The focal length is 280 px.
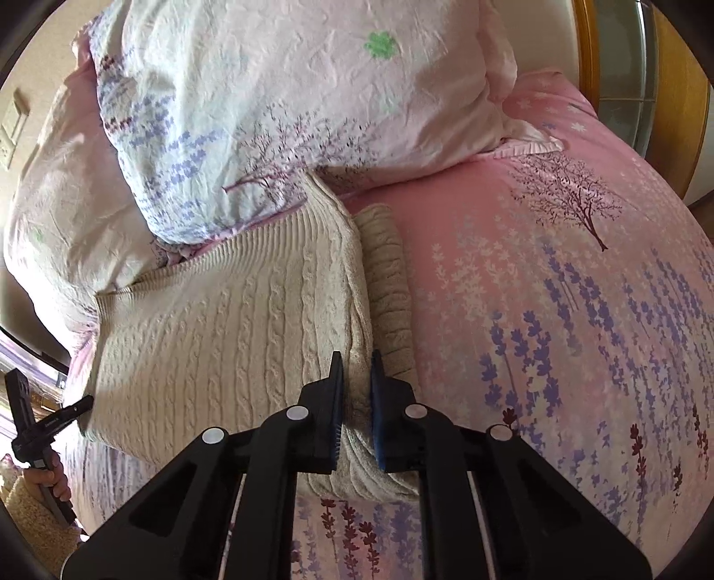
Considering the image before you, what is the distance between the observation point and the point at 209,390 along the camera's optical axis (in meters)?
0.171

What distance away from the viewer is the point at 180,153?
0.189 m

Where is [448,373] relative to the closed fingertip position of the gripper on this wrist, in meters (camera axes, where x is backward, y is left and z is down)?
(-0.018, -0.052, 0.012)

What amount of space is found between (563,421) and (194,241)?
0.385m

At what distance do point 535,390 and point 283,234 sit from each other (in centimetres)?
22.7

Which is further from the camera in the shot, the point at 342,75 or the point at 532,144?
the point at 532,144

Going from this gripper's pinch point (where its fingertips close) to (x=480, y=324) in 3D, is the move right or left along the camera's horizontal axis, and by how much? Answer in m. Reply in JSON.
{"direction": "right", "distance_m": 0.074}

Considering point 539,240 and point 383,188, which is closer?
point 539,240

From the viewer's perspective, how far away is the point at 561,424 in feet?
0.343

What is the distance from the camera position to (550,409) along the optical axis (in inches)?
4.40

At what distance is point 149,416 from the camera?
0.604 ft

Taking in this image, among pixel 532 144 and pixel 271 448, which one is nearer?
pixel 271 448

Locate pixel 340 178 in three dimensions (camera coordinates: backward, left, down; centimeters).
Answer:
(-21.7, 1.4, -9.4)

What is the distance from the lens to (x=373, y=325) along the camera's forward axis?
6.16 inches

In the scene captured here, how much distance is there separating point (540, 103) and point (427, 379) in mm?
369

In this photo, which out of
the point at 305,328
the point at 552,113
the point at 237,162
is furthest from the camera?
the point at 552,113

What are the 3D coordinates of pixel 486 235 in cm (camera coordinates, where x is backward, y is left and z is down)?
(-18.2, -9.5, -3.9)

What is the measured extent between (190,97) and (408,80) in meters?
0.174

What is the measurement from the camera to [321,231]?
0.216 metres

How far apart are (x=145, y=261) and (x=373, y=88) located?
1.104ft

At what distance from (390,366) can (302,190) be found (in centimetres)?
17.0

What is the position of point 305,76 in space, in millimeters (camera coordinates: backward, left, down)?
(-149, 36, -152)

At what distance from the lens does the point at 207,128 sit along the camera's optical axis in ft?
0.573

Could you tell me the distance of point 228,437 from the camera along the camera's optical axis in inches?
2.62

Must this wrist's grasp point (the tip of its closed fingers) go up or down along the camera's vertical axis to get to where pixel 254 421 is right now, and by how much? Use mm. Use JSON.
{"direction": "down", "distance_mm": 46}

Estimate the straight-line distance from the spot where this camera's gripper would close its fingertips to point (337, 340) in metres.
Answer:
0.025

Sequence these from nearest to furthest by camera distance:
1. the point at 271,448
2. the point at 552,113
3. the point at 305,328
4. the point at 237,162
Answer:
the point at 271,448 < the point at 305,328 < the point at 237,162 < the point at 552,113
